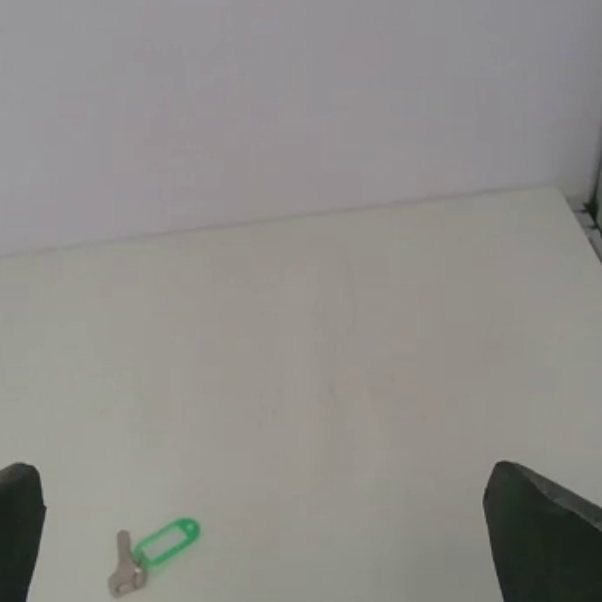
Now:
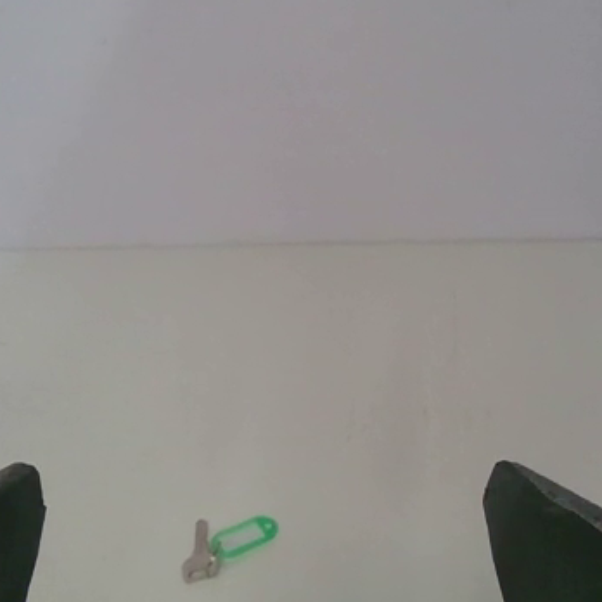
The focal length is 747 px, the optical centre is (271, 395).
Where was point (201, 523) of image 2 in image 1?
[123, 533]
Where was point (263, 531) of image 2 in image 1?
[186, 534]
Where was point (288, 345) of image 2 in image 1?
[189, 337]
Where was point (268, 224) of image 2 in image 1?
[155, 214]
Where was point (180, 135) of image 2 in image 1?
[50, 133]
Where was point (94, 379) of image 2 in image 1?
out of view
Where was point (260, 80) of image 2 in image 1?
[124, 68]
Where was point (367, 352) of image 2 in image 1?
[269, 334]
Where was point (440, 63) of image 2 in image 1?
[304, 34]
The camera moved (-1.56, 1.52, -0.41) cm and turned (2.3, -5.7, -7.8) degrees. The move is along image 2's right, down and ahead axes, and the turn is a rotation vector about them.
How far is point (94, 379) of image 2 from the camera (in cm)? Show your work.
Same point in image 1: out of view, so can't triangulate
Depth by eye ≈ 66.0 cm
